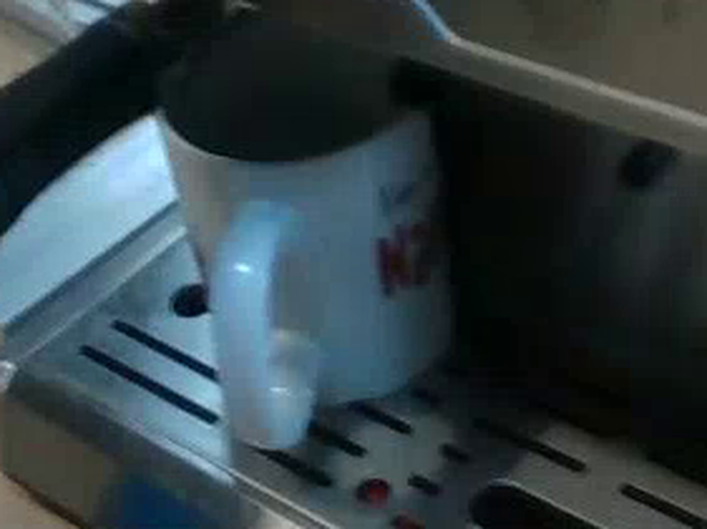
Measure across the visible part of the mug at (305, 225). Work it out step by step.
Real size ≈ 7.7 cm
Opposite edges: (191, 251), (439, 195)
Size in pixels = √((439 - 191)² + (251 - 195)²) = 254 px
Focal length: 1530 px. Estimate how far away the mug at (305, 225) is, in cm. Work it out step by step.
Distance from the camera = focal length · real size / size in pixels = 1530 · 7.7 / 254 = 46.4 cm
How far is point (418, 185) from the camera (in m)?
0.45
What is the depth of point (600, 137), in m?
0.43
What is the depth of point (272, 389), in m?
0.43
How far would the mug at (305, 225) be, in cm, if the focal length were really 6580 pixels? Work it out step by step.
Distance from the camera = focal length · real size / size in pixels = 6580 · 7.7 / 254 = 199.5 cm
